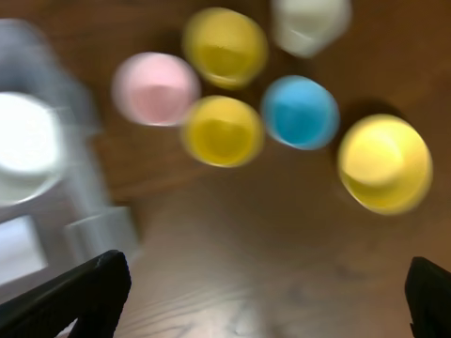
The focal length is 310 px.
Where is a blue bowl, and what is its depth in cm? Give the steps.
Position in the image: (300, 112)
Endpoints: (285, 143), (315, 82)
Apparent span = sqrt((315 - 285)^2 + (143 - 82)^2) = 68 px
Real span: about 7.6 cm
Distance = focal length * real span / apparent span = 310 * 7.6 / 68 = 34.6 cm
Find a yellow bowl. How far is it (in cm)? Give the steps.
Position in the image: (385, 163)
Endpoints: (353, 196), (417, 133)
Apparent span = sqrt((417 - 353)^2 + (196 - 133)^2) = 90 px
Real span: about 12.0 cm
Distance = focal length * real span / apparent span = 310 * 12.0 / 90 = 41.3 cm
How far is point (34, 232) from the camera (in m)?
0.385
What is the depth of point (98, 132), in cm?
39.4
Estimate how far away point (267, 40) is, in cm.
41.7
